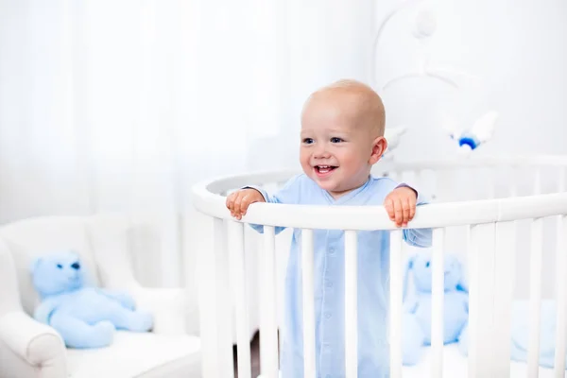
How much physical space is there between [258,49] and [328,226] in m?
1.27

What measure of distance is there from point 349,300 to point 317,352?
0.20 m

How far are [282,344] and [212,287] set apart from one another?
179 millimetres

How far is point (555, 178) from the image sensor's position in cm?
206

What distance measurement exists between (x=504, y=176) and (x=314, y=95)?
1.36 metres

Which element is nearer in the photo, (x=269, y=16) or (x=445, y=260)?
(x=445, y=260)

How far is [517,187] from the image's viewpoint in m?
2.08

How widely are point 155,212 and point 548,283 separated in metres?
1.29

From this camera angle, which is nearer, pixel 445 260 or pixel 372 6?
pixel 445 260

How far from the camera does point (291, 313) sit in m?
1.05

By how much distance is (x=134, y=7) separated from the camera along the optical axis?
69.2 inches

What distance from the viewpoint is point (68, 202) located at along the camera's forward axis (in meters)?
1.75

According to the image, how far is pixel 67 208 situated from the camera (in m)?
1.75

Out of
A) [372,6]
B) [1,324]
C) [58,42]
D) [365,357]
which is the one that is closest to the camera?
[365,357]

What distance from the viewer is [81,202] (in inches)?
69.4

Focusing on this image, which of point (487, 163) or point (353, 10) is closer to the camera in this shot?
point (487, 163)

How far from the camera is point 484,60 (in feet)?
7.05

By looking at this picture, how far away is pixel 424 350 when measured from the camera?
1492mm

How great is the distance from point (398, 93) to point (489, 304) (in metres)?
1.50

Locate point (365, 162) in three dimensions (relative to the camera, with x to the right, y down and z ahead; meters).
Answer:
(0.13, -0.04, 1.02)

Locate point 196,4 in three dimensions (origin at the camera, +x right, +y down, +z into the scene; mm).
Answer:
(-248, -524, 1873)

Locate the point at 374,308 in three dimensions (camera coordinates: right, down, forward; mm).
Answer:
(142, 186, 1026)

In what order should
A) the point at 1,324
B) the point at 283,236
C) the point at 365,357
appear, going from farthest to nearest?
the point at 283,236, the point at 1,324, the point at 365,357
